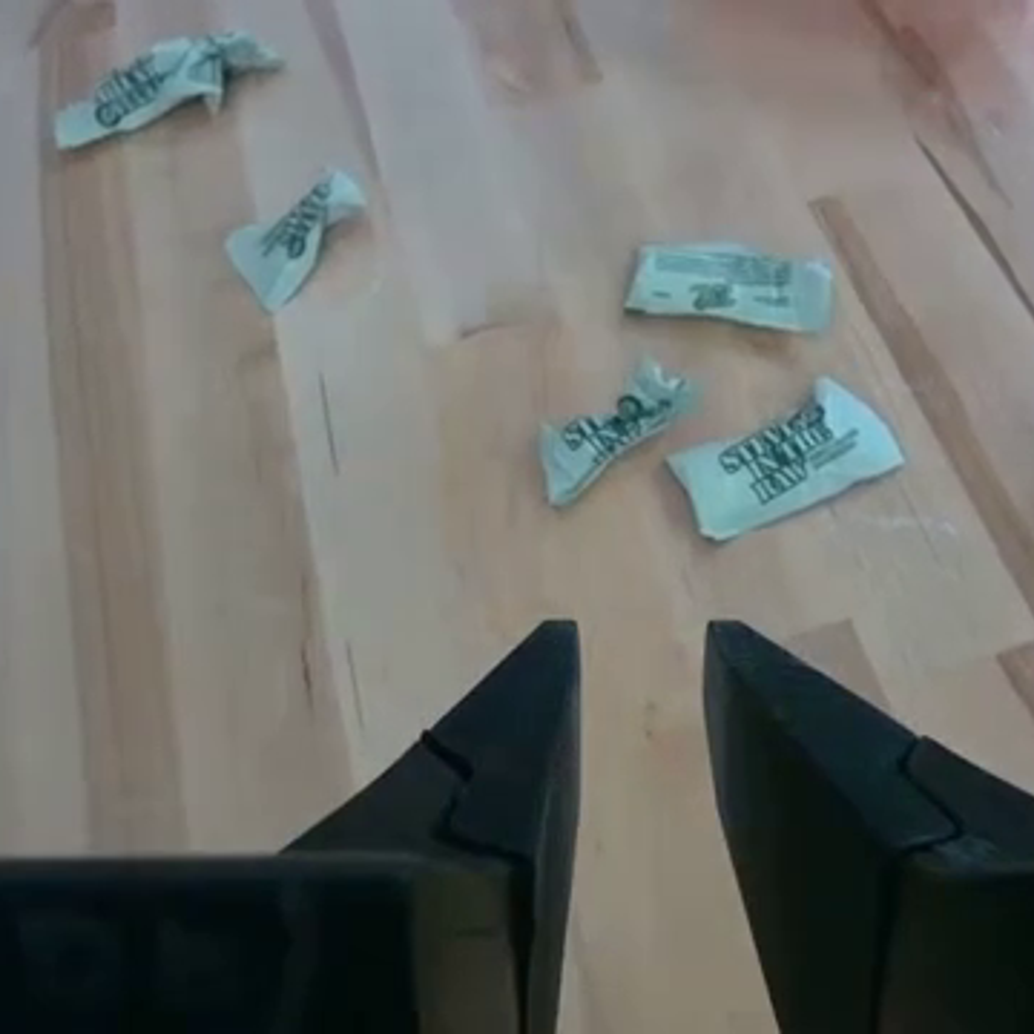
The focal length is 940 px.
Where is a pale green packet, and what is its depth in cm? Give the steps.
Position in the image: (753, 478)
Edges: (692, 503), (876, 415)
Apparent size = sqrt((876 - 692)**2 + (503 - 415)**2) = 204 px
Actual size ~ 5.8 cm
Distance = focal length * actual size / apparent size = 940 * 5.8 / 204 = 26.7 cm
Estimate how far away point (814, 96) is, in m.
0.323
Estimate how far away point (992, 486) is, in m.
0.253
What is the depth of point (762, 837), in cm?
8.6
